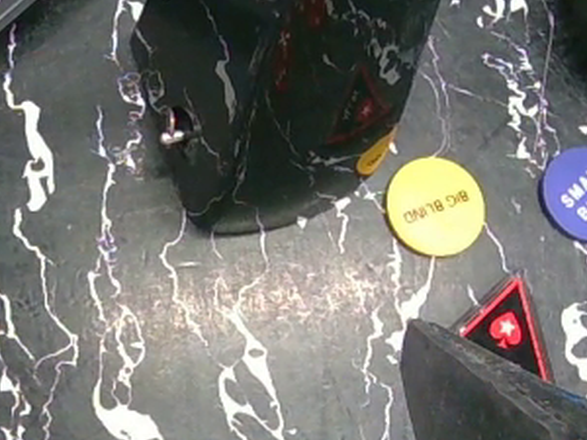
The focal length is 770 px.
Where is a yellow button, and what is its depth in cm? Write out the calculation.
Pixel: (433, 194)
Opposite edges: (435, 157), (435, 255)
Span in the image = 255 − 157 = 98 px
Actual span ≈ 4.8 cm
Depth = focal length × actual span / span in the image = 770 × 4.8 / 98 = 37.7 cm
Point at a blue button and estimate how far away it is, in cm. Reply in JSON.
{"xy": [586, 184], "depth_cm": 37.3}
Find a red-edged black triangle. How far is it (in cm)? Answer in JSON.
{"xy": [503, 325], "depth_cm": 34.9}
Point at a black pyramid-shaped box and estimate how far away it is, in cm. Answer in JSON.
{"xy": [290, 8], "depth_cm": 21.6}
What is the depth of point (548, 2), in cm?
39.7
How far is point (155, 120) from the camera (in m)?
0.360
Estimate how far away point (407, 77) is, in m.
0.268
